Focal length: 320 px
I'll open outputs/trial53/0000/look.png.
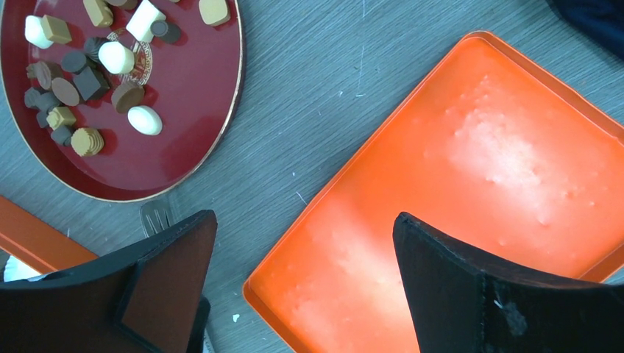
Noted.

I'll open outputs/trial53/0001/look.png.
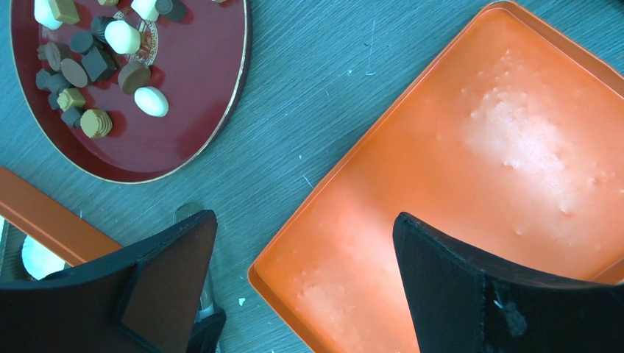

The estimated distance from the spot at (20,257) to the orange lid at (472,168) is 536 mm.
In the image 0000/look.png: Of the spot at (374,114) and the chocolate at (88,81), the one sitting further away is the chocolate at (88,81).
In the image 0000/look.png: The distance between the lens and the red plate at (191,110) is 326 mm.
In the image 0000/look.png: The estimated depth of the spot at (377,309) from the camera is 302 mm.
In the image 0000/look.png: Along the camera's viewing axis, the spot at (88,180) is 365 mm out.
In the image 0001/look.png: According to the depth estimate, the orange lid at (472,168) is 255 mm from the camera.
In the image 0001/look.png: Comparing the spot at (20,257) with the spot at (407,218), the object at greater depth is the spot at (20,257).
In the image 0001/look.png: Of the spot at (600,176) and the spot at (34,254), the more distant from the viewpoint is the spot at (34,254).
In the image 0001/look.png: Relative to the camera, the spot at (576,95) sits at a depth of 227 mm.
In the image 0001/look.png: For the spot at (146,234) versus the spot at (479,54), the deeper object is the spot at (146,234).
